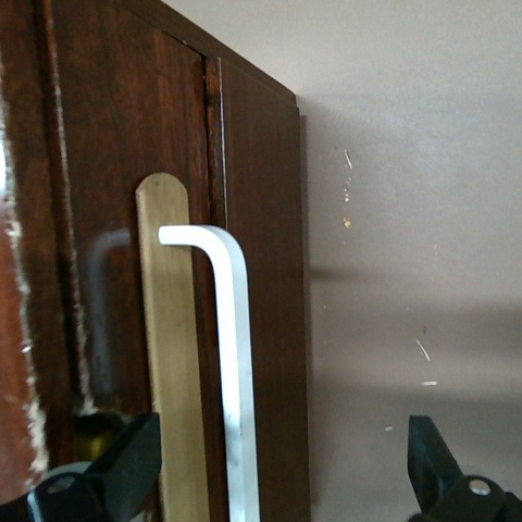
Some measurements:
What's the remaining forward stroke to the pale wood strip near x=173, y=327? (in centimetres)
0.8
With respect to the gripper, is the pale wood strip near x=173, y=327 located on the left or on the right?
left
